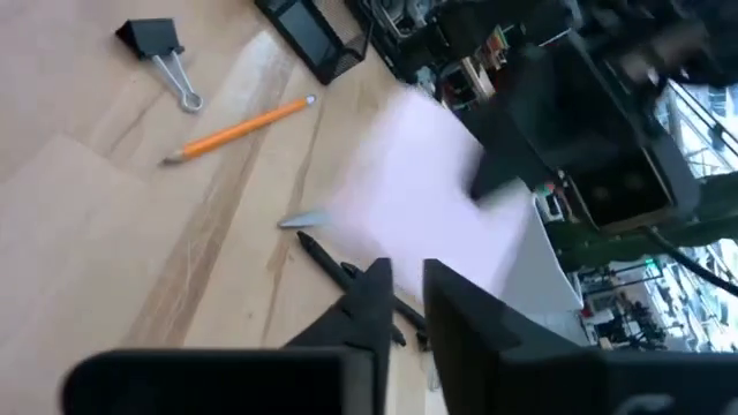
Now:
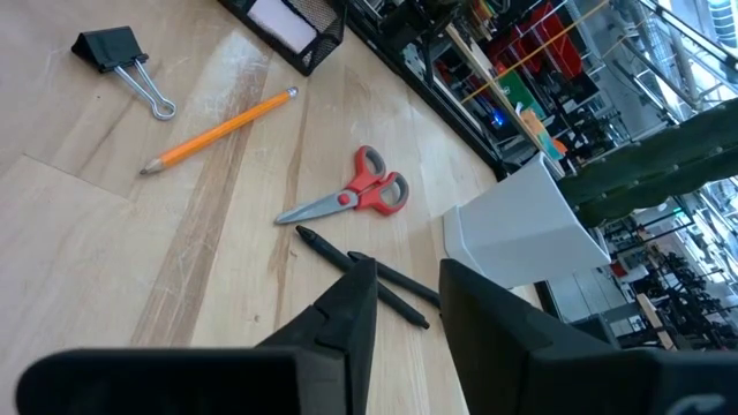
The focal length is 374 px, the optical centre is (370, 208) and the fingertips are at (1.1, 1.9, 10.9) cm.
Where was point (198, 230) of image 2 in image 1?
[208, 223]
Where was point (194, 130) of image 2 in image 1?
[216, 126]
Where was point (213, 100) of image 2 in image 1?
[237, 98]
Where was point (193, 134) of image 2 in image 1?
[215, 129]
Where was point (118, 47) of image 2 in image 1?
[159, 37]
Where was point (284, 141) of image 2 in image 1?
[296, 146]
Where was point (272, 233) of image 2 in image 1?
[274, 235]
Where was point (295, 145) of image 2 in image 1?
[306, 152]
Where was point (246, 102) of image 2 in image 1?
[266, 103]
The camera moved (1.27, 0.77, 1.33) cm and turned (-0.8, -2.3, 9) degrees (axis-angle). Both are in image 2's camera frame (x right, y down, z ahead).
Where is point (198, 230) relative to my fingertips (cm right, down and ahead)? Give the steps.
In image 1: (208, 223)
Lens distortion: small
With the camera's turn undone = (208, 223) rotated by (0.8, 2.3, -9) degrees = (229, 241)
Shift in x = 229 − 198 = 31 px
Pixels from centre = 229 − 370 = -141 px
Depth = (focal length × move right − pixels from centre × move ahead) / shift = (374 × 1.27 − (-141) × 1.33) / 31 = (474.98 − (-187.53)) / 31 = 662.51 / 31 = 21.4 cm
Right of the camera ≈ -10.0 cm
Down from the camera ≈ 1.3 cm
Offset = (right, down, depth) − fingertips = (-10.0, 1.3, 21.4) − (1.1, 1.9, 10.9) = (-11.1, -0.6, 10.5) cm
Between the fingers? no
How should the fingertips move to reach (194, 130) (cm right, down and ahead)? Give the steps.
In image 1: (216, 126)
Lens distortion: small
With the camera's turn undone = (216, 126) rotated by (0.8, 2.3, -9) degrees = (222, 146)
Shift in x = 222 − 194 = 28 px
Pixels from centre = 222 − 370 = -148 px
Depth = (focal length × move right − pixels from centre × move ahead) / shift = (374 × 1.27 − (-148) × 1.33) / 28 = (474.98 − (-196.84)) / 28 = 671.82 / 28 = 24.0 cm
Right of the camera = (x − centre x) × depth / focal length = (194 − 370) × 24.0 / 374 = -11.3 cm
Down from the camera = (y − centre y) × depth / focal length = (130 − 208) × 24.0 / 374 = -5.0 cm
Offset = (right, down, depth) − fingertips = (-11.3, -5.0, 24.0) − (1.1, 1.9, 10.9) = (-12.4, -6.9, 13.1) cm
Between the fingers? no
